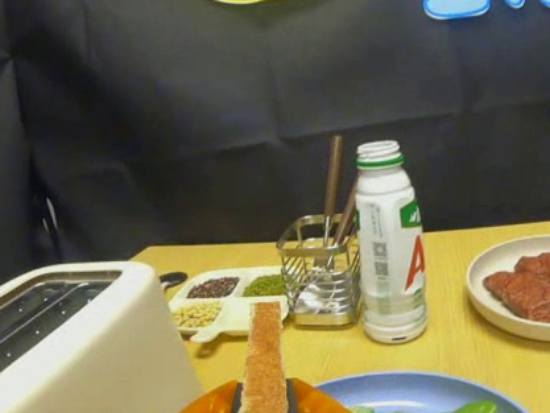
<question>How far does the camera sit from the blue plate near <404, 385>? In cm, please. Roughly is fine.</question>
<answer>The camera is 26 cm from the blue plate near <404, 385>.</answer>
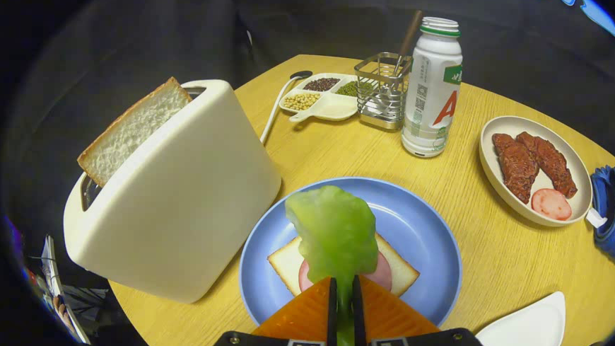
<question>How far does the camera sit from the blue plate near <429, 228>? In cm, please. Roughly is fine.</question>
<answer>The camera is 18 cm from the blue plate near <429, 228>.</answer>
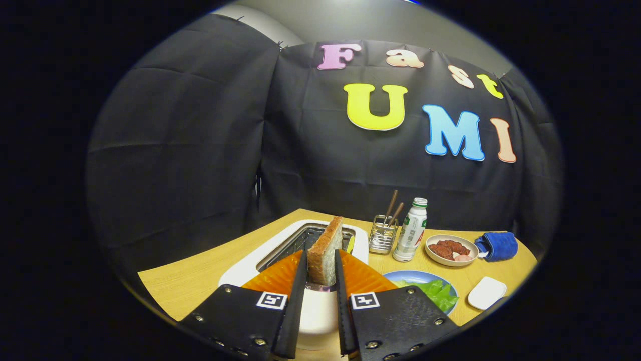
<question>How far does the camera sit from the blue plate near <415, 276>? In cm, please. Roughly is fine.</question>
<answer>The camera is 26 cm from the blue plate near <415, 276>.</answer>
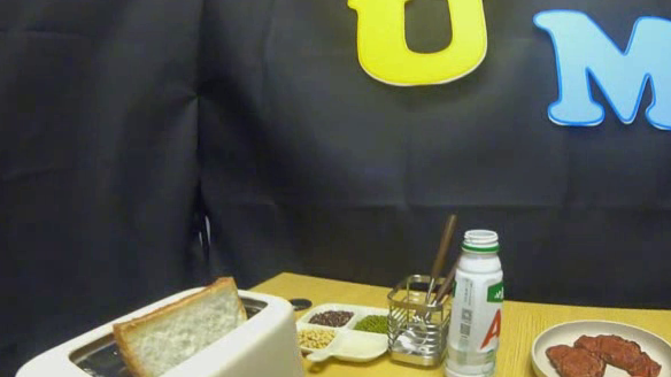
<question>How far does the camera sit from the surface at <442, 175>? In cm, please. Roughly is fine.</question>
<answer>The camera is 70 cm from the surface at <442, 175>.</answer>
